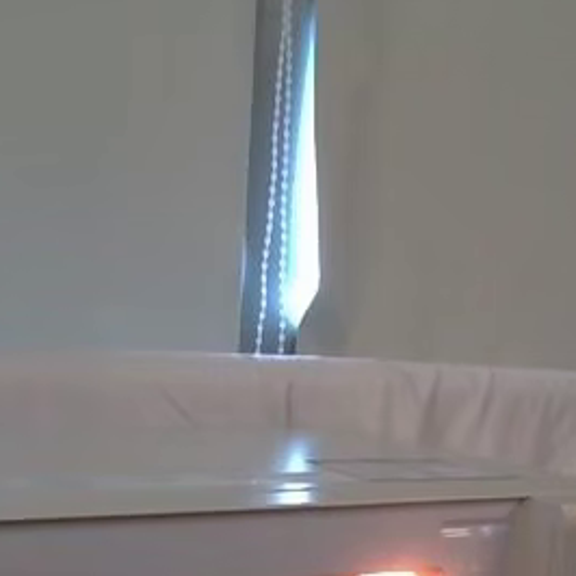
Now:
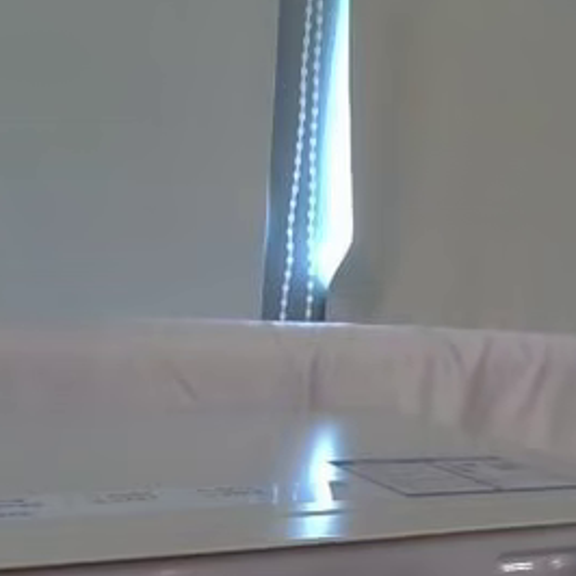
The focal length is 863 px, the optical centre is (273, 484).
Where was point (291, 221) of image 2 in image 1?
[264, 269]
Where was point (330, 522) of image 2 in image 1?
[302, 495]
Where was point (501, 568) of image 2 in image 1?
[443, 533]
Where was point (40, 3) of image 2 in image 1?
[42, 78]
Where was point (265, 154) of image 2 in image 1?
[240, 209]
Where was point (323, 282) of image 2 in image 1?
[294, 323]
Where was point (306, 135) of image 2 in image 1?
[276, 192]
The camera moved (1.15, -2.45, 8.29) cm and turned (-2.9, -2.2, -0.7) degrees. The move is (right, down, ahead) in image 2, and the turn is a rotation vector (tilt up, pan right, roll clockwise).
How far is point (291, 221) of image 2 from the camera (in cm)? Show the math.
Match in image 1: (264, 269)
Lens distortion: small
Corrected for the turn = (264, 269) rotated by (2.9, 2.2, 0.7) degrees = (300, 222)
Disparity in x = 300 - 291 = 9 px, too small to triangulate
Depth by eye ~ 81.8 cm
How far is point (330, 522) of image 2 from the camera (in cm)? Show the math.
Match in image 1: (302, 495)
Lens distortion: small
Corrected for the turn = (302, 495) rotated by (2.9, 2.2, 0.7) degrees = (335, 452)
Disparity in y = 452 - 522 = -70 px
Pixels from centre = 452 - 484 = -32 px
Depth = (focal length * move down - pixels from centre * move ahead) / disparity = (863 * (-2.45) - (-32) * 8.29) / (-70) = (-2114.35 - (-265.28)) / (-70) = -1849.07 / (-70) = 26.4 cm
